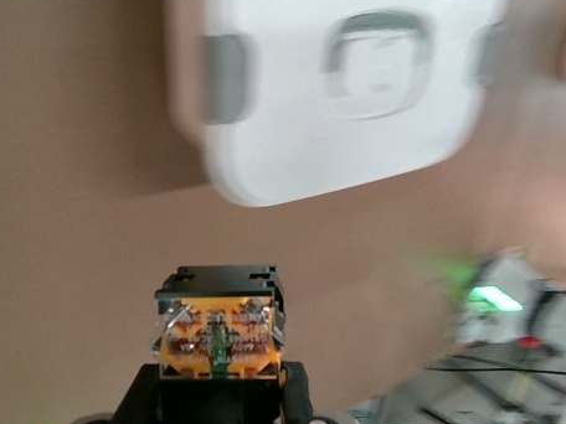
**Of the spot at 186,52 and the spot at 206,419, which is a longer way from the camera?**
The spot at 186,52.

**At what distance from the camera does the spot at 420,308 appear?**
About 39 inches.

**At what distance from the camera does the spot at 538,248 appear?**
About 48 inches.

